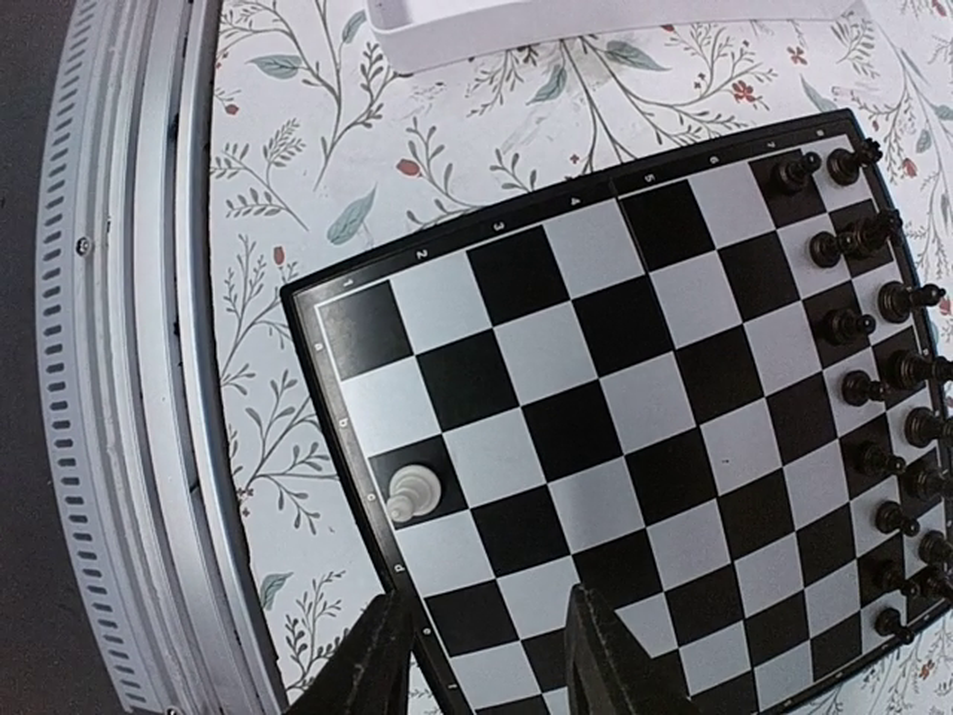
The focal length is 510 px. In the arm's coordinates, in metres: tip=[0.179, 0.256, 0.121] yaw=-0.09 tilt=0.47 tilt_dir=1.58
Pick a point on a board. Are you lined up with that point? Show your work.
Board: at (593, 350)
Going straight down, the gripper lands at: (497, 497)
Gap right in the picture ≈ 0.037 m
Gap up in the picture ≈ 0.056 m
Picture right, in the arm's axes = (cos(yaw), sin(yaw)) = (cos(-0.09), sin(-0.09)) = (0.996, -0.090)
Picture up, in the arm's axes = (-sin(yaw), cos(yaw)) = (0.090, 0.996)
Move = gap right · picture right + gap up · picture up = 0.037 · (0.996, -0.090) + 0.056 · (0.090, 0.996) = (0.042, 0.052) m
Target = tip + move = (0.179, 0.256) + (0.042, 0.052) = (0.221, 0.308) m
Distance to move = √(0.042² + 0.052²) = 0.067 m
Lined up (within 0.02 m)? 0.067 ≥ 0.02, so no
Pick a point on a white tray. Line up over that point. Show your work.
White tray: at (422, 33)
Going straight down, the gripper lands at: (497, 497)
Gap right in the picture ≈ -0.025 m
Gap up in the picture ≈ 0.192 m
Picture right, in the arm's axes = (cos(yaw), sin(yaw)) = (cos(-0.09), sin(-0.09)) = (0.996, -0.090)
Picture up, in the arm's axes = (-sin(yaw), cos(yaw)) = (0.090, 0.996)
Move = gap right · picture right + gap up · picture up = -0.025 · (0.996, -0.090) + 0.192 · (0.090, 0.996) = (-0.008, 0.193) m
Target = tip + move = (0.179, 0.256) + (-0.008, 0.193) = (0.171, 0.449) m
Distance to move = √((-0.008)² + 0.193²) = 0.193 m
Lined up to begin with (within 0.02 m)? 0.193 ≥ 0.02, so no
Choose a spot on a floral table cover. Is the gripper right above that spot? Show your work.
Floral table cover: at (343, 155)
Going straight down, the gripper lands at: (497, 497)
Gap right in the picture ≈ -0.066 m
Gap up in the picture ≈ 0.148 m
Picture right, in the arm's axes = (cos(yaw), sin(yaw)) = (cos(-0.09), sin(-0.09)) = (0.996, -0.090)
Picture up, in the arm's axes = (-sin(yaw), cos(yaw)) = (0.090, 0.996)
Move = gap right · picture right + gap up · picture up = -0.066 · (0.996, -0.090) + 0.148 · (0.090, 0.996) = (-0.052, 0.153) m
Target = tip + move = (0.179, 0.256) + (-0.052, 0.153) = (0.127, 0.409) m
Distance to move = √((-0.052)² + 0.153²) = 0.162 m
Lined up (within 0.02 m)? 0.162 ≥ 0.02, so no
